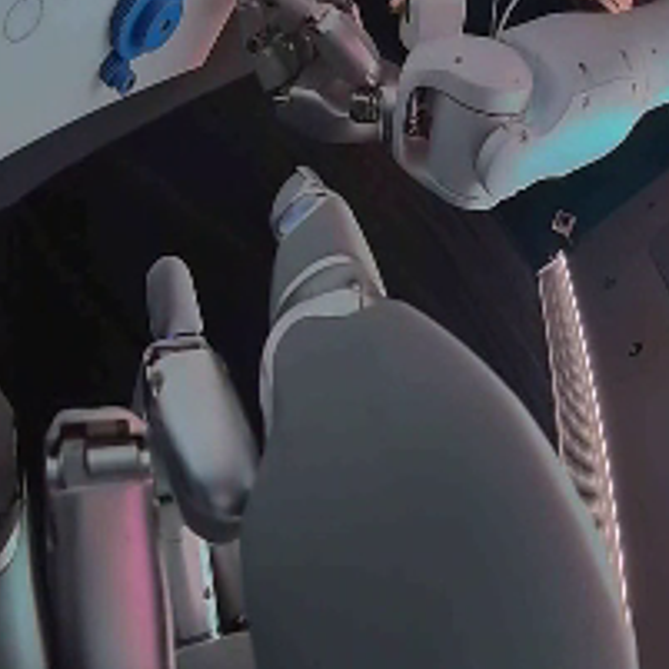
Does the point at x=560, y=291 lie farther from the camera than the point at x=614, y=381? Return a boolean. Answer: True
Estimate how far from the lens the point at x=570, y=224 is. Tell me briefly. Answer: Around 2.60 m.
Estimate the camera's range to the point at x=84, y=31. Tell me briefly. Answer: 0.22 m from the camera.
Work out how far the point at x=560, y=347 is from the camera's viewpoint. Tell me briefly. Answer: Maybe 2.23 m.
If you measured straight from the point at x=614, y=381 to the point at x=620, y=191 with a ruler, what would you get? Tell me briefly. Answer: Looks like 1.26 m.
The point at x=620, y=191 is how far from the camera? Tell me briefly. Answer: I'd say 2.50 m.
